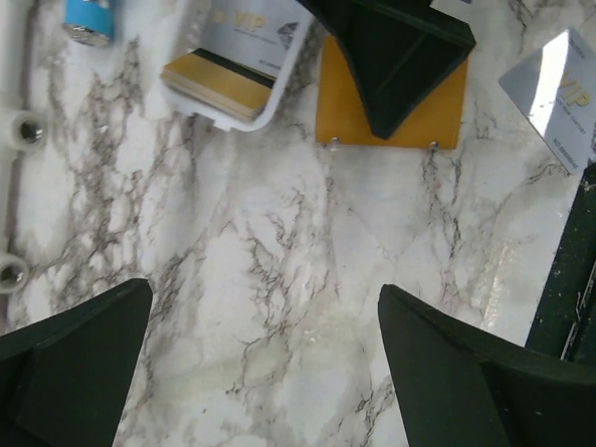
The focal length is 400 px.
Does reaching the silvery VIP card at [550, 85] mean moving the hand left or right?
right
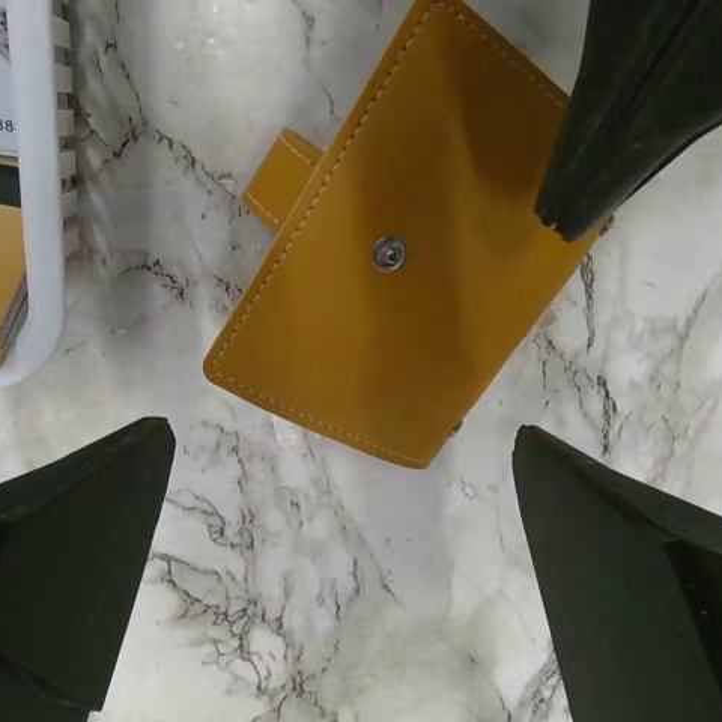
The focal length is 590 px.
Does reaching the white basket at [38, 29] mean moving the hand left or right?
left
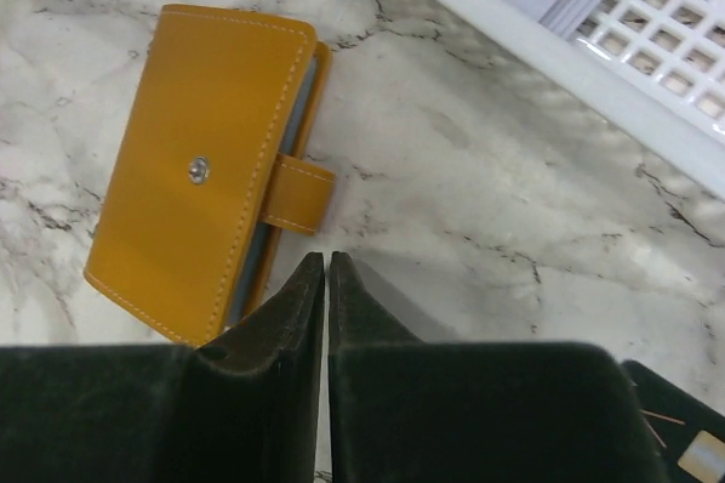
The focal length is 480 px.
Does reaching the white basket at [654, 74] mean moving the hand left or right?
right
